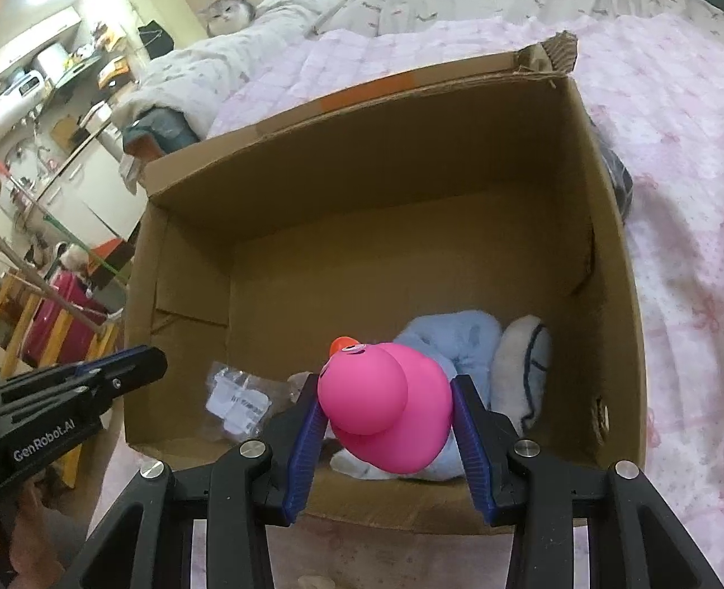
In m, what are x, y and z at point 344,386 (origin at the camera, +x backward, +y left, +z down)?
(-0.095, 0.005, 0.026)

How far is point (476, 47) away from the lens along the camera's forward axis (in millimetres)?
459

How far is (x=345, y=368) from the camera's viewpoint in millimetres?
98

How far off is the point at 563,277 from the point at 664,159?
19.3cm

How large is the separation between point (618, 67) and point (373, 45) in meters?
0.537

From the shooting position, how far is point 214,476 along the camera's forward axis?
0.214 feet

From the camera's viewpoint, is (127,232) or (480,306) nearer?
(480,306)

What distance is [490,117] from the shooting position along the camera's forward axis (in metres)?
0.148

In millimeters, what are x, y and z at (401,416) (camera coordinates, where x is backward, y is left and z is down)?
(-97, -11, 36)

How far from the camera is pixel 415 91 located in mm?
140

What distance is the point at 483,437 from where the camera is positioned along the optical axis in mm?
79

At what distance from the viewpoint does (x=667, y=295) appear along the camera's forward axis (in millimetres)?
168

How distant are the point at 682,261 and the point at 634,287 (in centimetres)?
16.1

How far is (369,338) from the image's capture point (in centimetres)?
23.2

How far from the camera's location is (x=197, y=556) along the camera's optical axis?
189 millimetres

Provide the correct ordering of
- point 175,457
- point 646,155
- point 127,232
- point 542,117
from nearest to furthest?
point 542,117
point 175,457
point 646,155
point 127,232

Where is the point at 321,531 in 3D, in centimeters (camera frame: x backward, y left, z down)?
(-18.0, 2.9, 14.9)

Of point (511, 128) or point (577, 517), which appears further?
point (511, 128)

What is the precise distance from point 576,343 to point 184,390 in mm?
277

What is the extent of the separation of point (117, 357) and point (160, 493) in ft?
0.425

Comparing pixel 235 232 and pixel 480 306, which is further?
pixel 235 232

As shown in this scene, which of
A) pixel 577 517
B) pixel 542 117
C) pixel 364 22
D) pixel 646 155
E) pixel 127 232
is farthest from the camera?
pixel 127 232

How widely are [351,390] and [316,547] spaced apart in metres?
0.157
